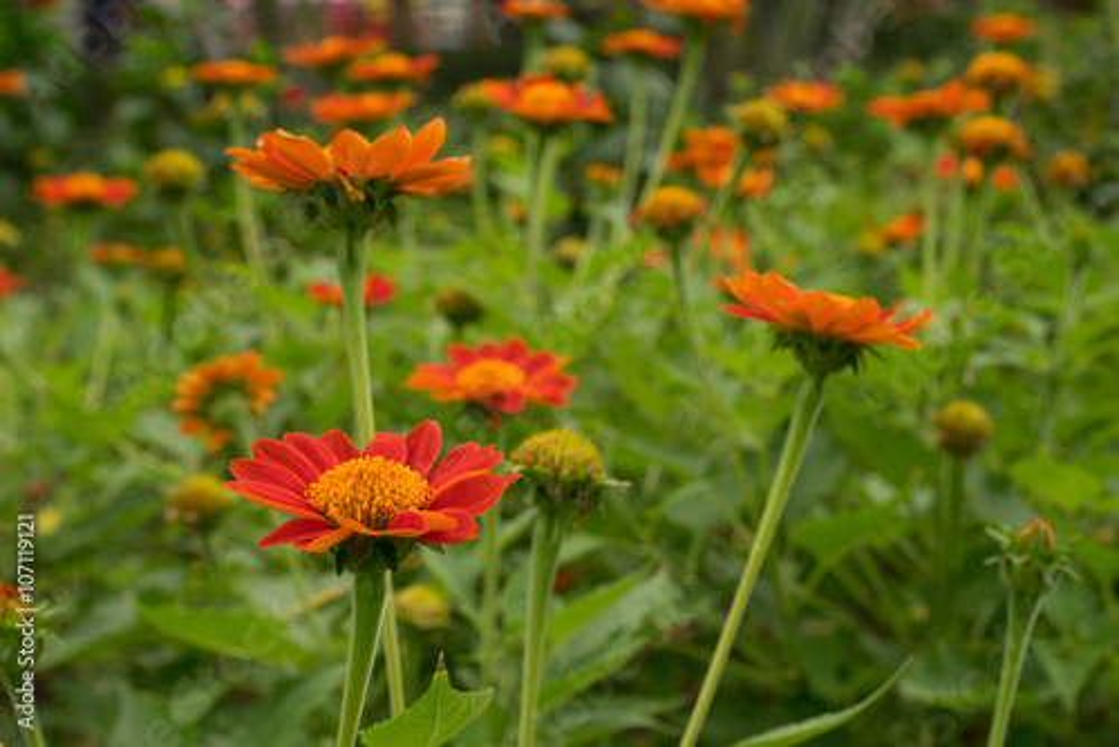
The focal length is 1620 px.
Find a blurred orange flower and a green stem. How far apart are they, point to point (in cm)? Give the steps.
Blurred orange flower: at (354, 162), depth ≈ 43.0 cm
Green stem: at (676, 106), depth ≈ 89.8 cm
Gap in the image plane ≈ 15.0 cm
Depth gap = 89.8 - 43.0 = 46.8 cm
Distance = sqrt(gap in the image plane^2 + depth gap^2) = sqrt(15.0^2 + 46.8^2) = 49.1 cm
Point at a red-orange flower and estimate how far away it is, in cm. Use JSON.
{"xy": [370, 488], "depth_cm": 39.4}
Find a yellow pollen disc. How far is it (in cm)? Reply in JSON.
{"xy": [370, 490], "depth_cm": 39.4}
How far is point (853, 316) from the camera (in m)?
0.45
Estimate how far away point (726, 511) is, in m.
0.69
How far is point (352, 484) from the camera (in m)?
0.39
